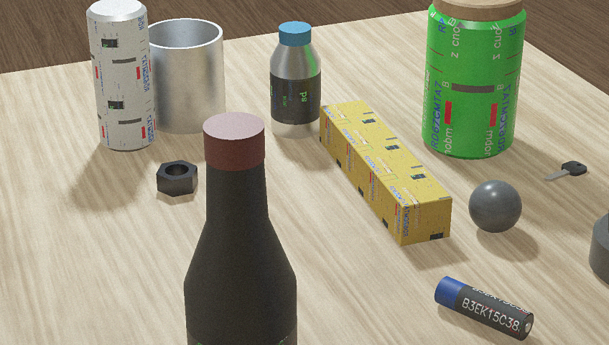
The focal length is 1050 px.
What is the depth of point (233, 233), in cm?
52.4
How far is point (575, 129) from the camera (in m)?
1.014
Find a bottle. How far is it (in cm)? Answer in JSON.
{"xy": [238, 246], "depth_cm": 52.5}
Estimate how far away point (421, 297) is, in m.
0.777
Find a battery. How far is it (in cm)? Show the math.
Position in the image: (484, 307)
Opposite edges: (437, 286), (531, 329)
Size in pixels = √((531 - 437)² + (329 - 286)²) = 103 px
Physical size ≈ 7.3 cm
Depth = focal length × physical size / size in pixels = 1050 × 7.3 / 103 = 74.4 cm
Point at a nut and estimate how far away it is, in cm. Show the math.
Position in the image: (177, 178)
Opposite edges: (157, 181), (196, 175)
Size in pixels = √((196 - 157)² + (181 - 175)²) = 39 px
Physical size ≈ 3.5 cm
Depth = focal length × physical size / size in pixels = 1050 × 3.5 / 39 = 94.2 cm
